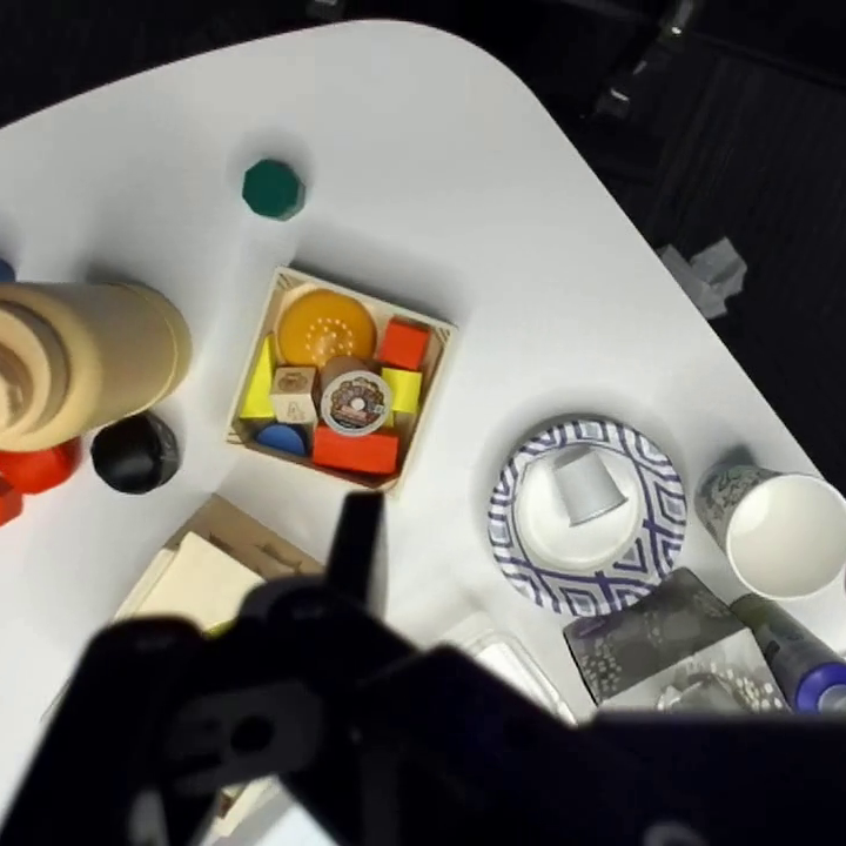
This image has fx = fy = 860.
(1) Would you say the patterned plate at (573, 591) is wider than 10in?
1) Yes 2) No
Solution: 2)
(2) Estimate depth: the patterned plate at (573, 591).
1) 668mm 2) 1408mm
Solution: 1)
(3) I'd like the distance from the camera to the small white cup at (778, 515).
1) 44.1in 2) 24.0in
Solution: 2)
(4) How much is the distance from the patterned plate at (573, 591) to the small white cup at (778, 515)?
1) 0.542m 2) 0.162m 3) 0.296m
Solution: 2)
